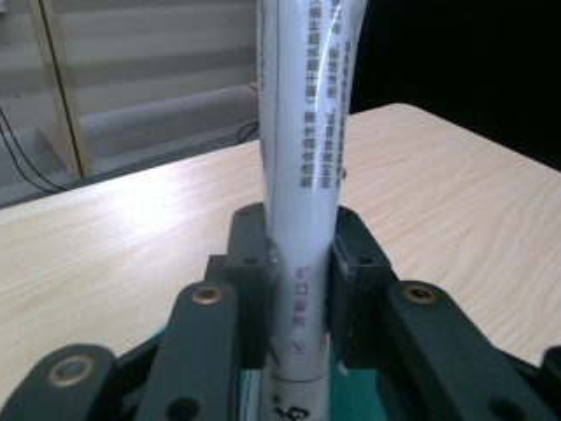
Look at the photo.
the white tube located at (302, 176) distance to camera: 8 cm.
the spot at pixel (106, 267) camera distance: 27 cm.
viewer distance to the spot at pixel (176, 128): 185 cm.
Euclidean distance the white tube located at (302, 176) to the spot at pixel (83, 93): 143 cm.
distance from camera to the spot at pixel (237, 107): 213 cm.
